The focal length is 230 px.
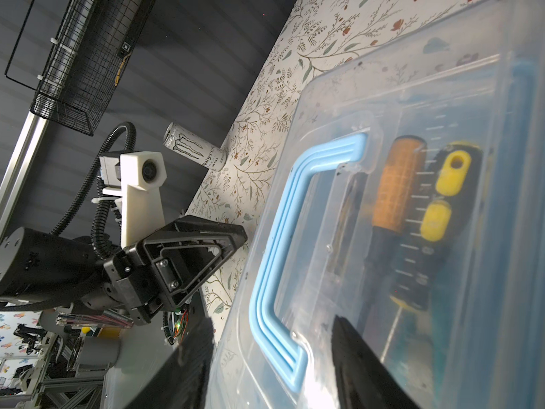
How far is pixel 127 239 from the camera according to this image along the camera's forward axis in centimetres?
21.7

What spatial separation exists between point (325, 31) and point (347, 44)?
9.4 cm

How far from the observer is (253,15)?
59.9 centimetres

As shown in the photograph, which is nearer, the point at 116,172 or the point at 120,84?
the point at 116,172

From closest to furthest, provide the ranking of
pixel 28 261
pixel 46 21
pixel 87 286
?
pixel 28 261 → pixel 87 286 → pixel 46 21

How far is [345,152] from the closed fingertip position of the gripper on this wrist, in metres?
0.102

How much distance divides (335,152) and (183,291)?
17.6 cm

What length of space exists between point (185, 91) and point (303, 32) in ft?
1.066

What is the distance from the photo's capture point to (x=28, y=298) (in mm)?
204

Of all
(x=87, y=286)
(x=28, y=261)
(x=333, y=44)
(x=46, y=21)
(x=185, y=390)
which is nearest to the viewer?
(x=185, y=390)

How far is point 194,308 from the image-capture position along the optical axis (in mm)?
460

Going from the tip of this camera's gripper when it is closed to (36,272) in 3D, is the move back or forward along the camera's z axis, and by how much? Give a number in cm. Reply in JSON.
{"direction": "forward", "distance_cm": 10.6}

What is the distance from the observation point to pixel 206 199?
0.608 metres

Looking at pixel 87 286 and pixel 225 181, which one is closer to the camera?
pixel 87 286

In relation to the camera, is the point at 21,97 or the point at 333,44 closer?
the point at 333,44

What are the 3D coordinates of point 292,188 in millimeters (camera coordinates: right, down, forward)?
(15, -11, 168)

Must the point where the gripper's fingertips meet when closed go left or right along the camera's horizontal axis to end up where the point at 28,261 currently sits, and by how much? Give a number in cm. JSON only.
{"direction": "left", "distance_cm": 20.8}

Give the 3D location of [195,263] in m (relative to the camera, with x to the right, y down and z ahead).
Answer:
(-0.073, 0.052, 0.219)

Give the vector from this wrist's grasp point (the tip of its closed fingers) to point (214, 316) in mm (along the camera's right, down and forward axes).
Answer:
(-102, 135, 312)

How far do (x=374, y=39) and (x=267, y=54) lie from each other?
0.405m

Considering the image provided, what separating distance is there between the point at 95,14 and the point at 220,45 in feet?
0.858

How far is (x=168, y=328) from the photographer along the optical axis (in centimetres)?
51.5

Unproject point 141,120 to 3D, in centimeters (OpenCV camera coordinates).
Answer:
(-33.8, -20.4, 58.8)

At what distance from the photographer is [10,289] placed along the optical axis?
0.192 metres

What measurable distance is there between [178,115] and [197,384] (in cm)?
65.4

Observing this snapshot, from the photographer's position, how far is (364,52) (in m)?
0.334

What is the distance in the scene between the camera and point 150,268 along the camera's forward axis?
0.693 ft
